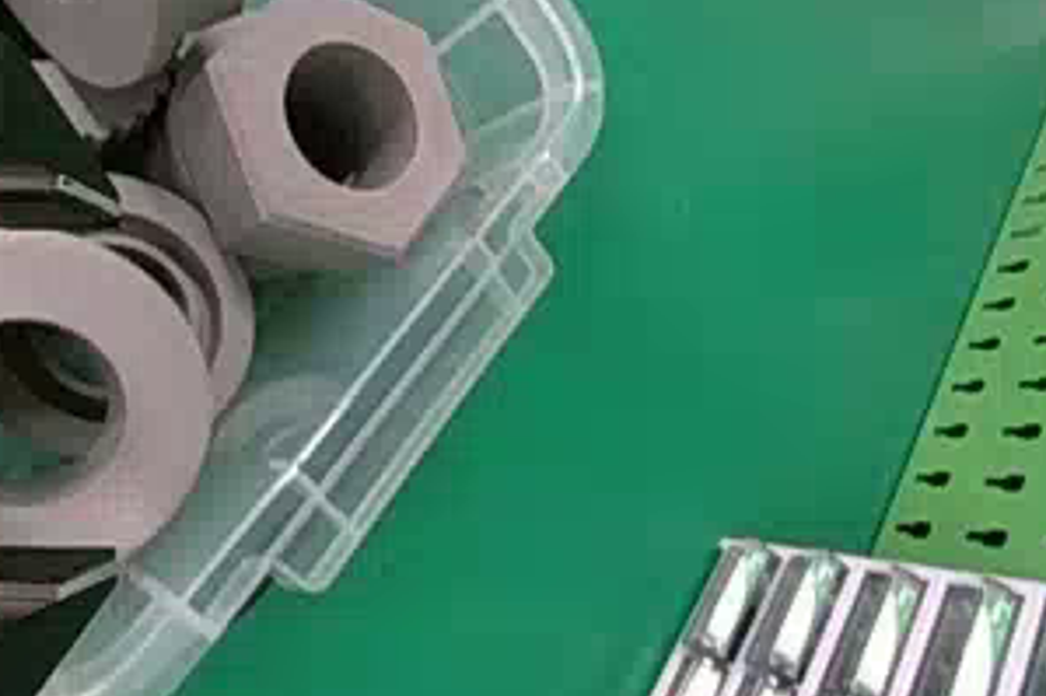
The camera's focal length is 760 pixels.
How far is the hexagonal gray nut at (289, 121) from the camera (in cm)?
25.0
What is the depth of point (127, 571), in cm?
22.7
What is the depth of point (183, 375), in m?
0.218
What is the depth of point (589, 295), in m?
0.454
